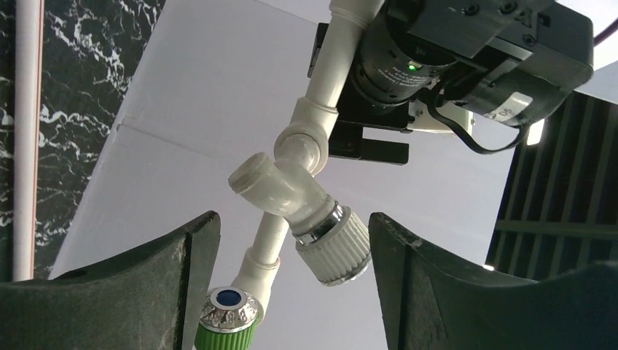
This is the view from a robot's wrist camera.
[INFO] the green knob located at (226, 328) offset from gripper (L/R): 4.1 centimeters to the left.
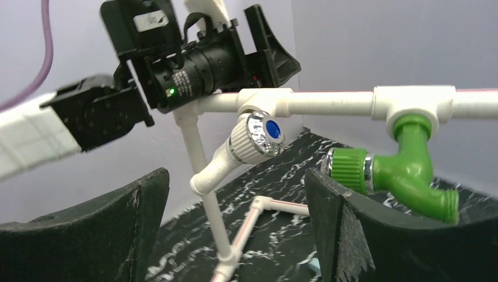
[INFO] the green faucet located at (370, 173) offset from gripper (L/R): 9.1 centimeters to the right.
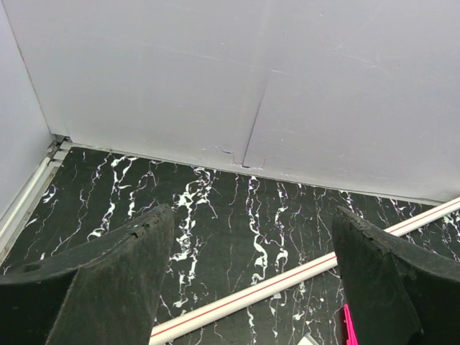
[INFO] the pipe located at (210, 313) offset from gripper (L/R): 6.5 centimeters to the left.
